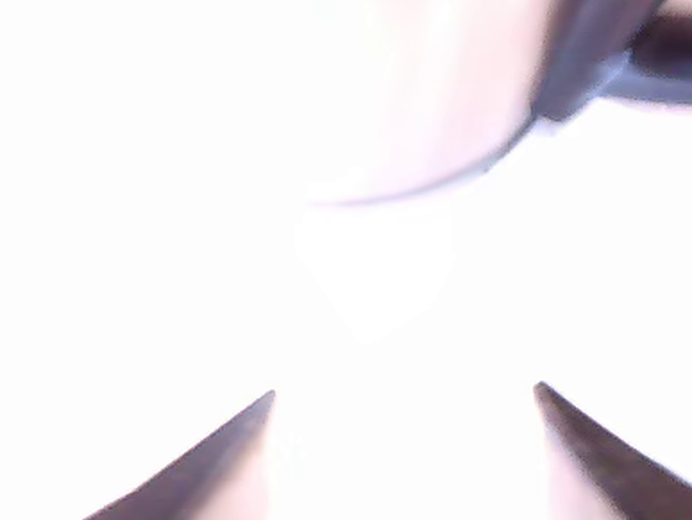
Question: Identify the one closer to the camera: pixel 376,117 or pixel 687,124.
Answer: pixel 376,117

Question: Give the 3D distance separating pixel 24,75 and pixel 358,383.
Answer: 0.129 m

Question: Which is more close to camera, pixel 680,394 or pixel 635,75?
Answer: pixel 635,75

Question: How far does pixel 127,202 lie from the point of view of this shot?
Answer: 0.221 m

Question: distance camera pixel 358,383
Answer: 0.206 m

